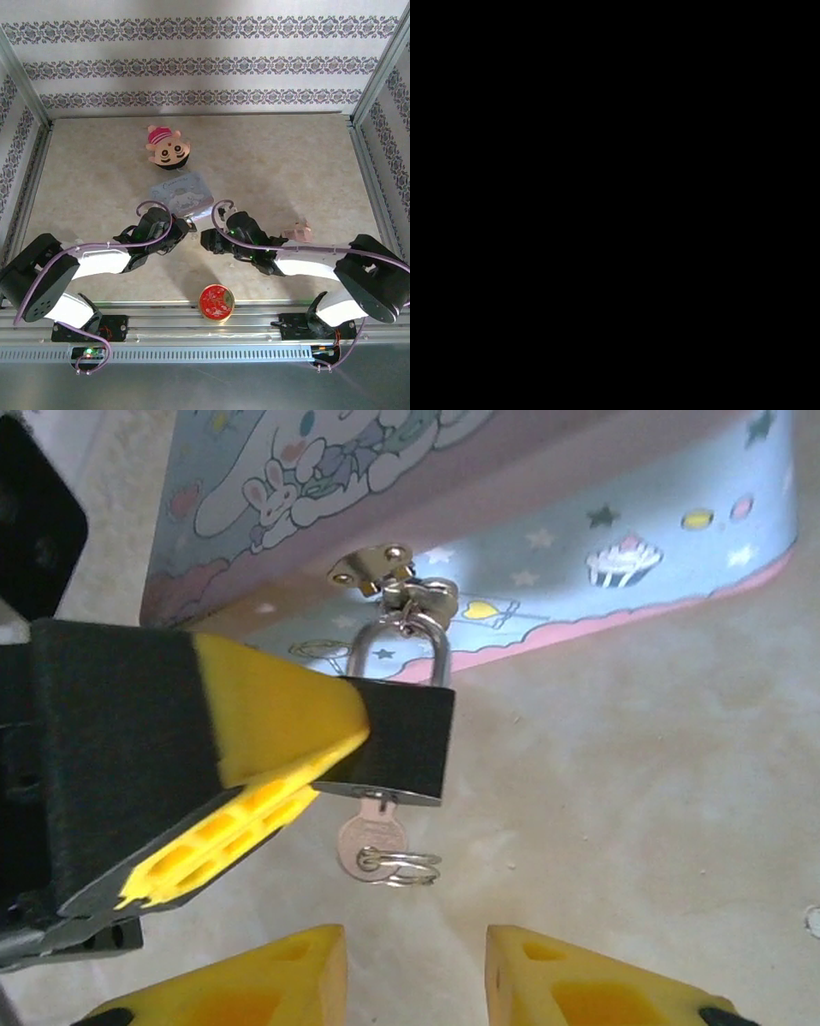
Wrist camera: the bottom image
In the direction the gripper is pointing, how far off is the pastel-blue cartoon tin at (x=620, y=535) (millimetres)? about 55 millimetres
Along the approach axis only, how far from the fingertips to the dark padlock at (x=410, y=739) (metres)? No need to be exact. about 0.05 metres
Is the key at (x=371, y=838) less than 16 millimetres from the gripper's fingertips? no
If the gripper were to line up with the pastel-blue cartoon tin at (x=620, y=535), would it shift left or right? right
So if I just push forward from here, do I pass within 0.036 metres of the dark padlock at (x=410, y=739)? yes
